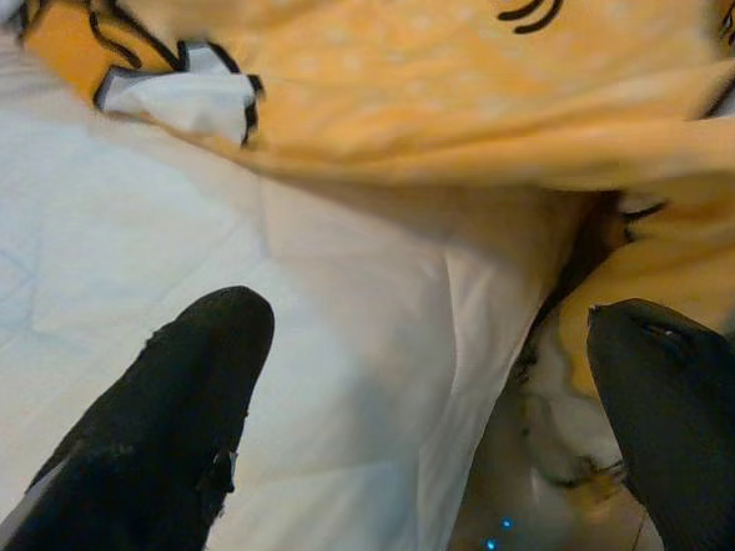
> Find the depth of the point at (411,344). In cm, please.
Roughly 28.1 centimetres.
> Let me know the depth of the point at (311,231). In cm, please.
Roughly 27.8 centimetres.
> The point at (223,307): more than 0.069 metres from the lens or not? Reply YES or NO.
YES.
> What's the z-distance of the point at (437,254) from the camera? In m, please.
Roughly 0.296 metres.
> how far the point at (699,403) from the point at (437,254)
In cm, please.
Roughly 22.9 centimetres.
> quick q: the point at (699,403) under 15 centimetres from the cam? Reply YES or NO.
YES.
